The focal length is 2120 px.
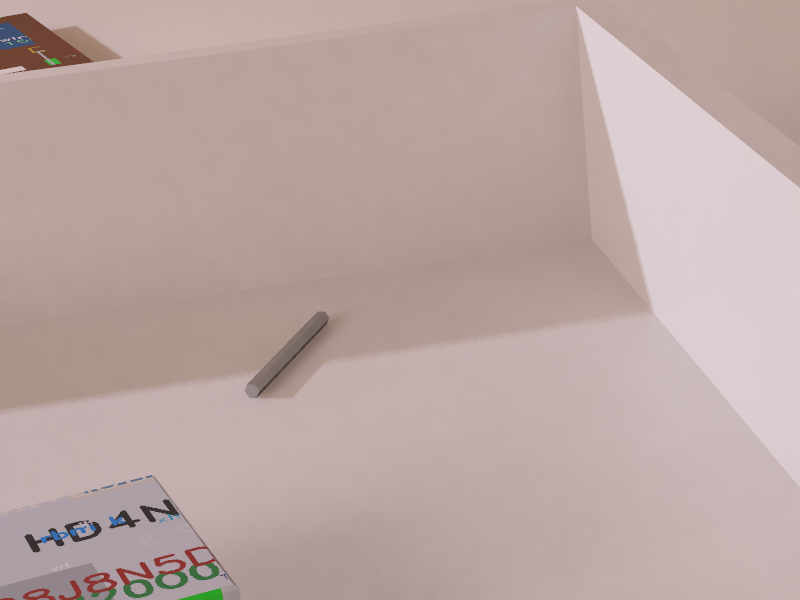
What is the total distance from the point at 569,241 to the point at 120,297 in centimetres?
13.6

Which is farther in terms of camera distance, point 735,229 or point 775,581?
point 735,229

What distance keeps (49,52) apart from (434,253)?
1.123 ft

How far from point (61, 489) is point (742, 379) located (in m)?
0.165

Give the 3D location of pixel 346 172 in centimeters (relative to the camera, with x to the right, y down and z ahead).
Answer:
(-1.6, -3.7, 62.4)

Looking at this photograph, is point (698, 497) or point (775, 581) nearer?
point (775, 581)

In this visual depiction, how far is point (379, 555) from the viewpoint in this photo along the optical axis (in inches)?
18.19

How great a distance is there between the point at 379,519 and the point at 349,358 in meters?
0.100

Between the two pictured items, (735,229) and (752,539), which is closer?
(752,539)

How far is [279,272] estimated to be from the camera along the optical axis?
63.1 centimetres

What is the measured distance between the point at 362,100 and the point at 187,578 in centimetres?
25.0

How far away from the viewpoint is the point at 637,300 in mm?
592

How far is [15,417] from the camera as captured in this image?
21.86 inches

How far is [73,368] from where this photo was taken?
584 millimetres

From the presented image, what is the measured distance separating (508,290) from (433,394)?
75mm

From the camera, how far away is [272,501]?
0.493 m

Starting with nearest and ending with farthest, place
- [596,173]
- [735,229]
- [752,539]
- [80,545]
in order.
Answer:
[80,545] < [752,539] < [735,229] < [596,173]

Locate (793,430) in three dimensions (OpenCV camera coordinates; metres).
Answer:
(0.087, 0.029, 0.472)

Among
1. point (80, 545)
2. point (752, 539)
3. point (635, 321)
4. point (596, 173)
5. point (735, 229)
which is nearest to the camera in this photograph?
point (80, 545)

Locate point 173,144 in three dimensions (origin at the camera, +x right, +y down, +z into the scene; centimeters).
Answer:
(-6.5, -4.5, 61.3)

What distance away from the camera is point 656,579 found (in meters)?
0.440

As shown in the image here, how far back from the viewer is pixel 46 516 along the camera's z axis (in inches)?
16.77

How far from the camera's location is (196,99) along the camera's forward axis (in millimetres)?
609
